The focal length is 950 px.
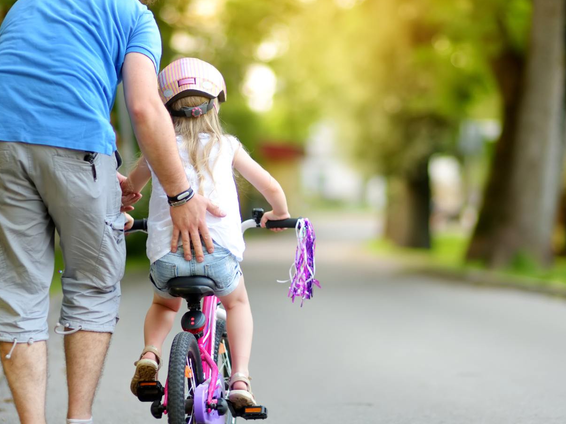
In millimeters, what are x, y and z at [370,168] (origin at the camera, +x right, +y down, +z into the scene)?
(2639, -1291, 28334)

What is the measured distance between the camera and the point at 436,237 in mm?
41866

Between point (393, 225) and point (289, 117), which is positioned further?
point (289, 117)

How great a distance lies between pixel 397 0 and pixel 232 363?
18573mm

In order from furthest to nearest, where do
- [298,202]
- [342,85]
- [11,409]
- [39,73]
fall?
[298,202] > [342,85] > [11,409] > [39,73]

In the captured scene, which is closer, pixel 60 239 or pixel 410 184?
pixel 60 239

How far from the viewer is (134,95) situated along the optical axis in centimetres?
373

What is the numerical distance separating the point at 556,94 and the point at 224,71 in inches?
502

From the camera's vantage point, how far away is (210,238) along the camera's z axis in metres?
3.86

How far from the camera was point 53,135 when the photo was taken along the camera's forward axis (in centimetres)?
364

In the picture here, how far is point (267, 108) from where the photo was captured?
56.4 meters

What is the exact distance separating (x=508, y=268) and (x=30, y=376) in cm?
1361

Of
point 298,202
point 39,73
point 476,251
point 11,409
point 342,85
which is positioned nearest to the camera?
point 39,73

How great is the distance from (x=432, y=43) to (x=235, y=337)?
20.0 meters

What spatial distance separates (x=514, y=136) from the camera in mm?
19003

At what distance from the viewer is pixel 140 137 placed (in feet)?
12.3

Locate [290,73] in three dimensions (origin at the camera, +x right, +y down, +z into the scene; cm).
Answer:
(26, -514, 3508)

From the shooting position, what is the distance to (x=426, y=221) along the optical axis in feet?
98.8

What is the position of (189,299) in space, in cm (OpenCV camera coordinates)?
(-39, 36, 396)

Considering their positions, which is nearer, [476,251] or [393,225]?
[476,251]

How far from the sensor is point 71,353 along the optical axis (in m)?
3.83

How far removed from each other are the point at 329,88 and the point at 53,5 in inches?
1100

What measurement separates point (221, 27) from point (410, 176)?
719 centimetres
